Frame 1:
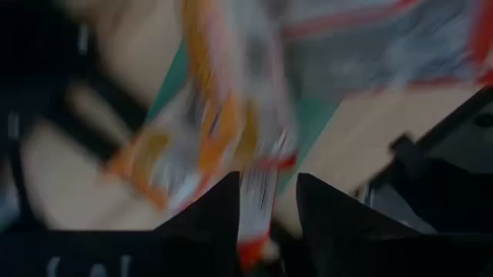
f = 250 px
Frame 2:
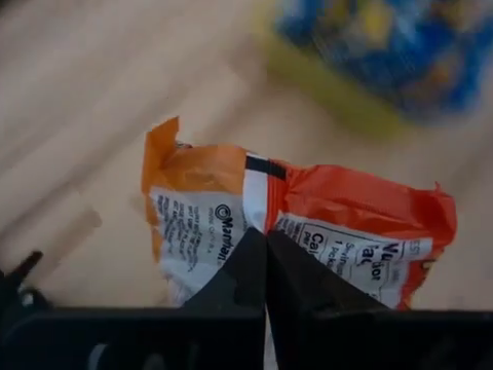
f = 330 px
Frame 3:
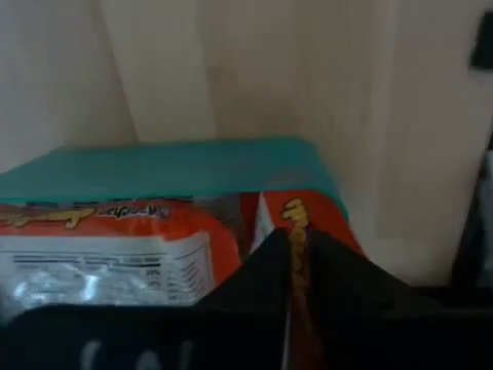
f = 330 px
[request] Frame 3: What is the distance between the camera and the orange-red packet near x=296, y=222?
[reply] 10.5 centimeters
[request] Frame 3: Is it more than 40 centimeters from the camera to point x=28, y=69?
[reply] no
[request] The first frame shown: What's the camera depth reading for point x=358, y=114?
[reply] 26.6 centimeters
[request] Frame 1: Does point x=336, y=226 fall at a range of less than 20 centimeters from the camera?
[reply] yes
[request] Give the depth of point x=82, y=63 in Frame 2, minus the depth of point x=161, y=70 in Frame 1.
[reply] 11.7 centimeters
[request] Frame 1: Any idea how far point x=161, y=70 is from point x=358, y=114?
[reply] 20.5 centimeters
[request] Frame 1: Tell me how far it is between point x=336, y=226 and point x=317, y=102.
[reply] 20.2 centimeters
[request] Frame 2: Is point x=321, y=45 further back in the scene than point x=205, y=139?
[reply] no
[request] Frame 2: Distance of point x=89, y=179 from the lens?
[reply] 31.5 centimeters
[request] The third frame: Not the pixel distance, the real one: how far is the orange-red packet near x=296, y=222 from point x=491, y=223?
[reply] 13.2 centimeters
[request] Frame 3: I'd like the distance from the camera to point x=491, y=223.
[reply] 16.7 centimeters
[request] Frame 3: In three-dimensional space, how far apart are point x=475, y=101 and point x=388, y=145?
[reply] 4.7 centimeters
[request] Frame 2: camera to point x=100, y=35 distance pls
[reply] 35.7 centimeters
